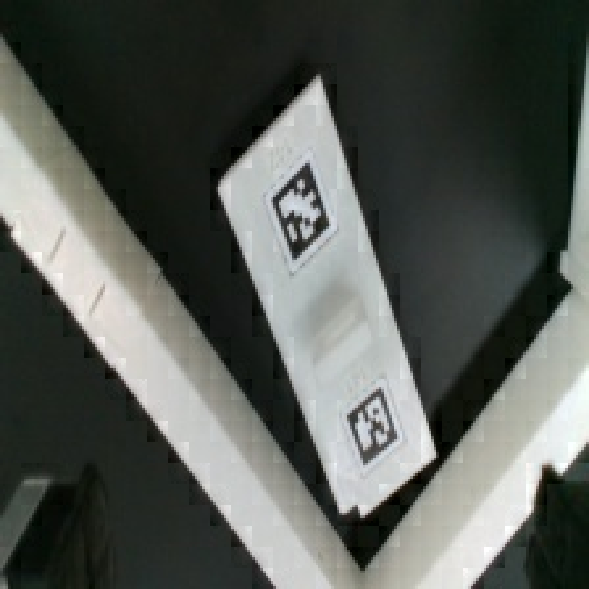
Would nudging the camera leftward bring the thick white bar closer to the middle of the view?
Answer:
yes
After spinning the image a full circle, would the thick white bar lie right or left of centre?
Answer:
left
